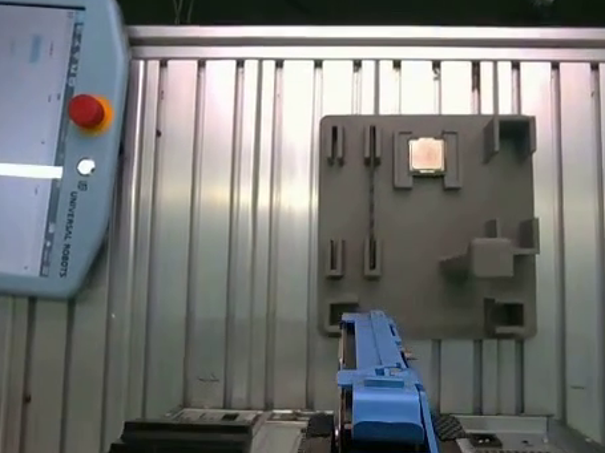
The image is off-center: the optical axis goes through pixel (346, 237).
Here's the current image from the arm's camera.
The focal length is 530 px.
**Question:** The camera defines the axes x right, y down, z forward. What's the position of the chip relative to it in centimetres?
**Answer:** 7.5, -7.8, 50.3

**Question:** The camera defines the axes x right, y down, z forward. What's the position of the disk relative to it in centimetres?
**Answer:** 0.9, 4.0, 13.0

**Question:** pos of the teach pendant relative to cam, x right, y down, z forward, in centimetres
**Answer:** -33.0, -9.8, 50.2

